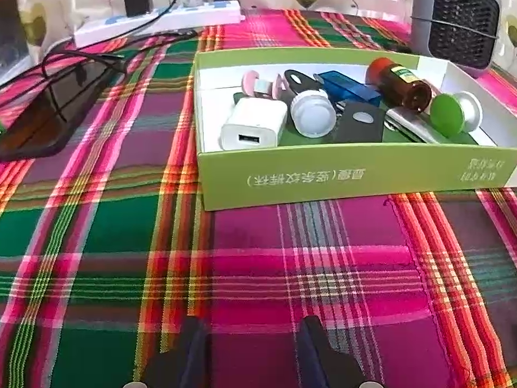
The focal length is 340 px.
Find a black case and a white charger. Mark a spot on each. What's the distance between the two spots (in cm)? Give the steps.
Black case: pixel (360, 124), depth ≈ 17.9 cm
White charger: pixel (254, 125), depth ≈ 17.8 cm
Offset across the image ≈ 6.2 cm
Depth offset = 17.9 - 17.8 = 0.1 cm
Total distance = sqrt(offset across the image^2 + depth offset^2) = sqrt(6.2^2 + 0.1^2) = 6.2 cm
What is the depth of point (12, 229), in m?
0.164
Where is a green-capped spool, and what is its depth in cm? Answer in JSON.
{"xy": [454, 113], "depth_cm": 19.6}
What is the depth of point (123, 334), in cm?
12.6
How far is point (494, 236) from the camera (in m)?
0.155
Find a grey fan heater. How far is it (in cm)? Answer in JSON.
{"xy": [456, 18], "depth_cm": 26.2}
